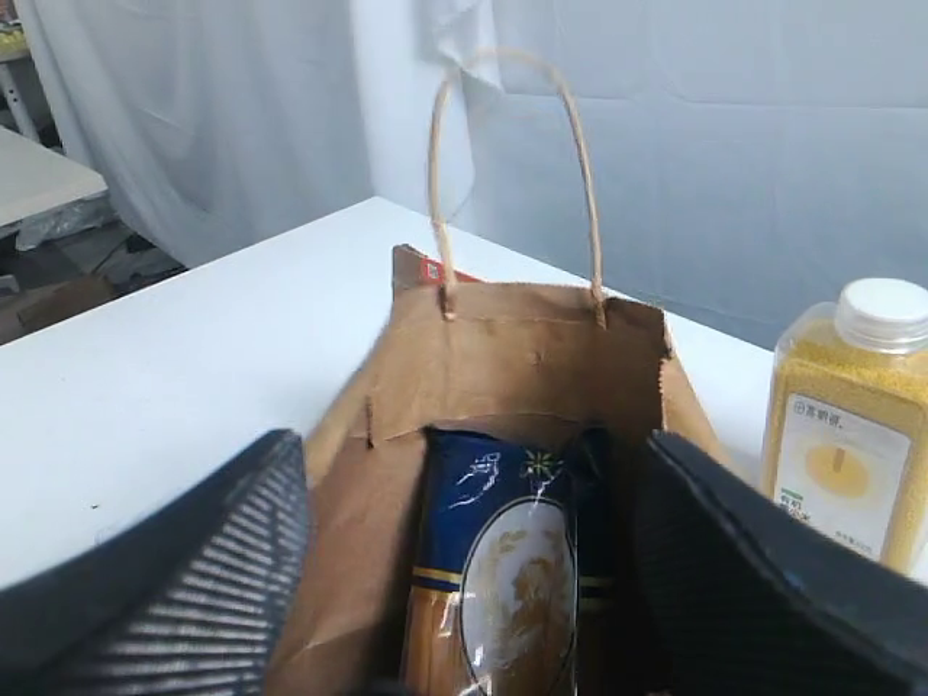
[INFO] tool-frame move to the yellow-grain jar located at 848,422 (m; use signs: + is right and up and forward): [0.196, -0.103, 0.220]
